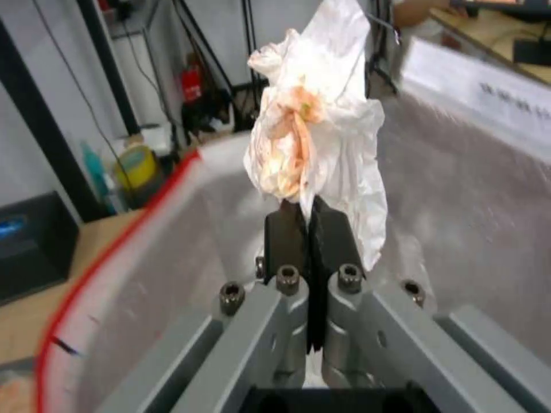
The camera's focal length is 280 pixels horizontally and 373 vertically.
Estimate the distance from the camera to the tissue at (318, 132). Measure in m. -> 0.133
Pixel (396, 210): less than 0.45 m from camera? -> yes
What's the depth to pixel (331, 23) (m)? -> 0.137
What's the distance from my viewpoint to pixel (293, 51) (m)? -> 0.137
